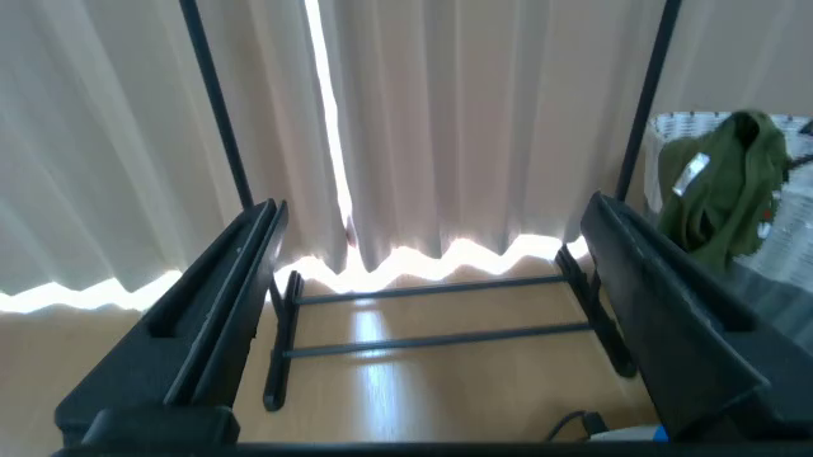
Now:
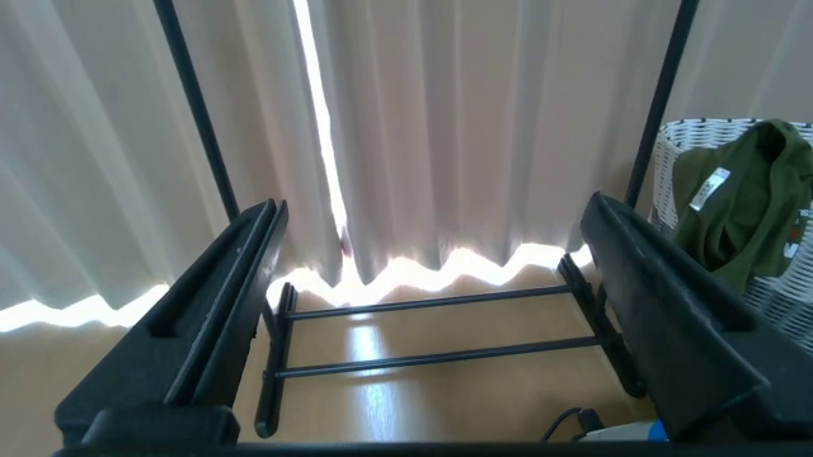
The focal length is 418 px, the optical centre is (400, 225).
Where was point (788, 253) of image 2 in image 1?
[761, 232]
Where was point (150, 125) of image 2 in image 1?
[168, 116]
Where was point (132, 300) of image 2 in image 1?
[146, 284]
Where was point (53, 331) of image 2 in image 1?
[71, 313]
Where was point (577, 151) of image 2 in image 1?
[573, 145]
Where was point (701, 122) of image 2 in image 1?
[690, 115]
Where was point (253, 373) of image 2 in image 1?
[260, 354]
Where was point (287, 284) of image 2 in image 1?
[294, 272]
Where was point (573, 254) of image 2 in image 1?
[570, 245]
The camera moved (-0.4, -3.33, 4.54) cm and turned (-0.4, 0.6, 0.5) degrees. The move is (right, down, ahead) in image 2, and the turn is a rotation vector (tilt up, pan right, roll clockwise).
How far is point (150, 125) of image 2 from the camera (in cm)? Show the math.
In image 1: (168, 116)
Lens distortion: small
With the camera's turn undone = (168, 116) rotated by (0.4, -0.6, -0.5) degrees = (161, 114)
Disparity in x = 161 - 150 = 11 px
Pixels from centre = 161 - 400 = -239 px
Depth = (focal length · move right - pixels from centre · move ahead) / disparity = (418 · (-0.4) - (-239) · 4.54) / 11 = (-167.2 - (-1085.06)) / 11 = 917.86 / 11 = 83.4 cm
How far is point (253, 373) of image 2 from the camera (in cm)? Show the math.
In image 1: (260, 354)
Lens distortion: small
With the camera's turn undone = (260, 354) rotated by (0.4, -0.6, -0.5) degrees = (257, 352)
Disparity in y = 352 - 373 = -21 px
Pixels from centre = 352 - 225 = 127 px
Depth = (focal length · move down - pixels from centre · move ahead) / disparity = (418 · (-3.33) - 127 · 4.54) / (-21) = (-1391.94 - 576.58) / (-21) = -1968.52 / (-21) = 93.7 cm
